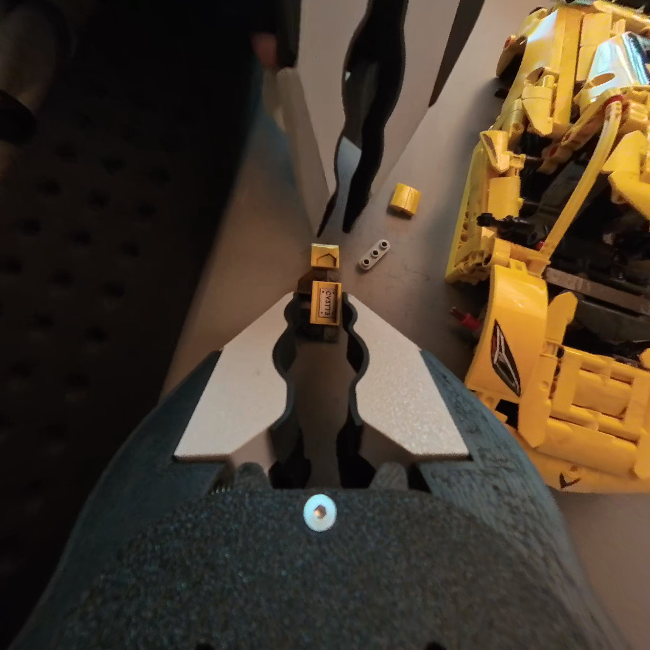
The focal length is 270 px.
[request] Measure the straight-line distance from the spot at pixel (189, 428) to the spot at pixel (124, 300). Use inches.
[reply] 3.7in
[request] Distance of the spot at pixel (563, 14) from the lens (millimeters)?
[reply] 151mm
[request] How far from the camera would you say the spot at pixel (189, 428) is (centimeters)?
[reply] 6.9cm
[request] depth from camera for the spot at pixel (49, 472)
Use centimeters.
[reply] 11.2cm
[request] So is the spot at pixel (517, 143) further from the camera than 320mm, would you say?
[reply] no
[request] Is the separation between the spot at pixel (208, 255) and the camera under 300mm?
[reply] yes
